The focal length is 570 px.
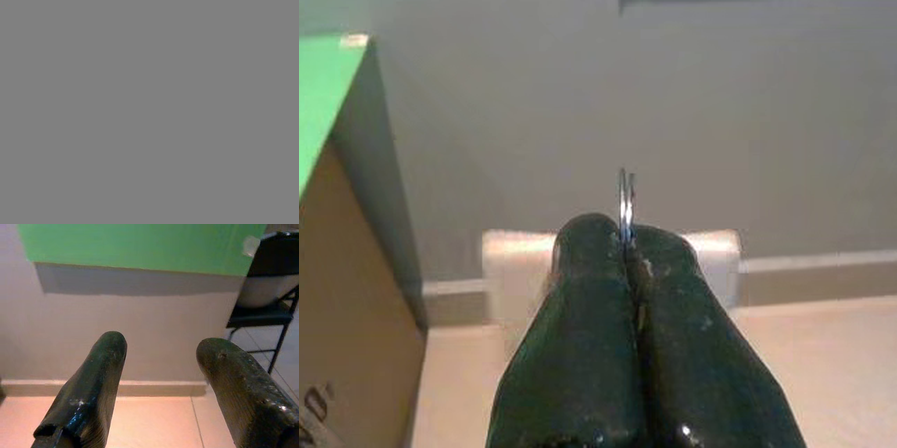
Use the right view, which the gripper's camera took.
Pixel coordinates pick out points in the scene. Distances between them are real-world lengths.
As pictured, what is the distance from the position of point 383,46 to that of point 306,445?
37.1cm

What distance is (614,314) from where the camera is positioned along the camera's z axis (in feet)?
0.216

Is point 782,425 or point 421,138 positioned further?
point 421,138

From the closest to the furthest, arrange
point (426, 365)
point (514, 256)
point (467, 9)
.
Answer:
point (514, 256) < point (467, 9) < point (426, 365)

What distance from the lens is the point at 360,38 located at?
515mm

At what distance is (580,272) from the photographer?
0.245 feet

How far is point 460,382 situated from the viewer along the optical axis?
31.88 inches

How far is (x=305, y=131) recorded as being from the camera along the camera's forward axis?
0.397m

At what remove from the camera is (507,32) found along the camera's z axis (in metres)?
0.541

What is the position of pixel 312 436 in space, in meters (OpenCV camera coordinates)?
(-0.251, 0.186, 0.488)

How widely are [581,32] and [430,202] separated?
29.8 centimetres

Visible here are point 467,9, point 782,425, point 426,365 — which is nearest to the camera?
point 782,425

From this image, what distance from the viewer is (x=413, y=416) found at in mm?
777

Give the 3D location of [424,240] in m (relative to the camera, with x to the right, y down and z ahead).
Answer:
(-0.236, 0.023, 0.759)

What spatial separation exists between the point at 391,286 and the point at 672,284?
70.2cm

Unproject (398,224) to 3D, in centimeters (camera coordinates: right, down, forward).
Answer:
(-26.2, 0.0, 72.7)

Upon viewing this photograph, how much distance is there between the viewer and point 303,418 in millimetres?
473

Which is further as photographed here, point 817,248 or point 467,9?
point 817,248

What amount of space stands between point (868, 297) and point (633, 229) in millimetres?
939

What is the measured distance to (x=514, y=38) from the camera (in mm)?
546

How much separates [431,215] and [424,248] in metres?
0.070

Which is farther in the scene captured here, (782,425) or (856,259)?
(856,259)

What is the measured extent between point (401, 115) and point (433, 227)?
19.0cm
